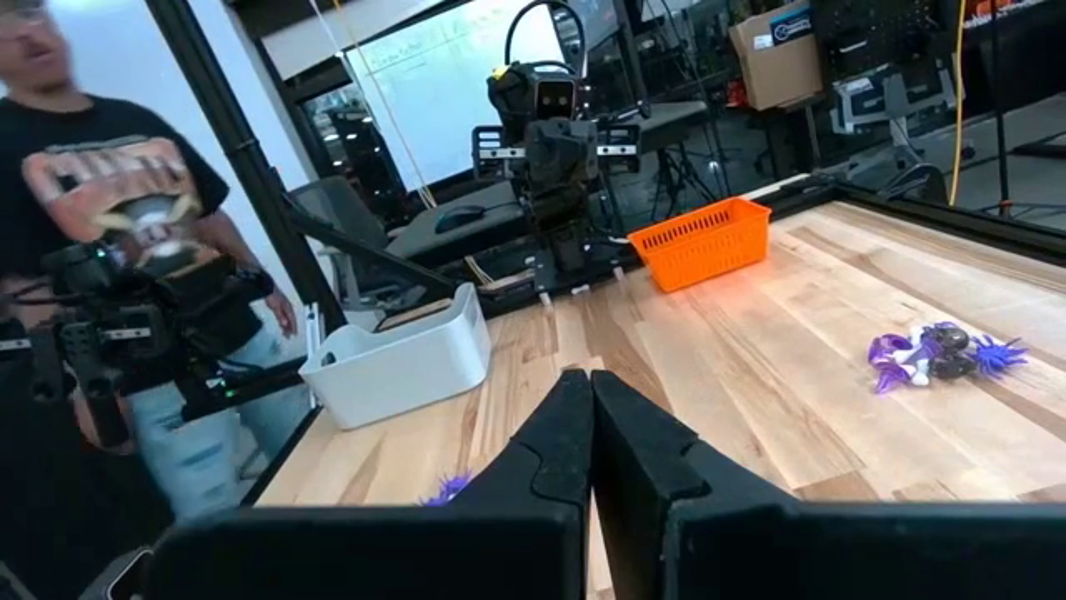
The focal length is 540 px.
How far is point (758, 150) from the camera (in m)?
3.454
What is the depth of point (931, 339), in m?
0.386
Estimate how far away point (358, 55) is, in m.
3.182
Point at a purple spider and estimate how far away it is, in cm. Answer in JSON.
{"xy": [993, 355], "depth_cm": 34.8}
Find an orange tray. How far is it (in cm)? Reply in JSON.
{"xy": [712, 240], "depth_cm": 61.4}
